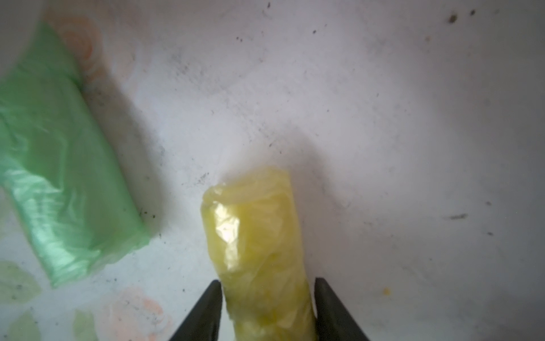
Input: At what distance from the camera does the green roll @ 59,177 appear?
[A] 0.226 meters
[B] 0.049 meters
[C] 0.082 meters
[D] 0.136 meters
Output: [C] 0.082 meters
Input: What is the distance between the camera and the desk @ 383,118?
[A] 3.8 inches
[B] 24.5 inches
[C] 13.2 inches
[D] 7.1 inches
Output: [A] 3.8 inches
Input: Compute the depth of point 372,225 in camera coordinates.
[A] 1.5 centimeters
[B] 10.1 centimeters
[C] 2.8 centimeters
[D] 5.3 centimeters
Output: [B] 10.1 centimeters
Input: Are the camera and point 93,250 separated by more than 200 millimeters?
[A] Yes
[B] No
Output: [B] No
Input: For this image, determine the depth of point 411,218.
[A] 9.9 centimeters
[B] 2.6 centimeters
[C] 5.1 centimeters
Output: [A] 9.9 centimeters
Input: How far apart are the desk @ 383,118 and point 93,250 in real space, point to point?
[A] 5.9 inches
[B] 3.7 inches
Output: [A] 5.9 inches
